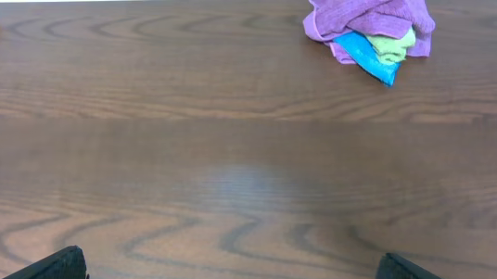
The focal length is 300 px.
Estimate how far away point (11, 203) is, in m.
0.455
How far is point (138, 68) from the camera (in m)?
0.582
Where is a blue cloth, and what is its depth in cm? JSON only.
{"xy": [356, 44], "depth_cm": 54.1}
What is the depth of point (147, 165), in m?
0.476
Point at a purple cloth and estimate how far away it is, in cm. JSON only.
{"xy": [385, 18], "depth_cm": 50.1}
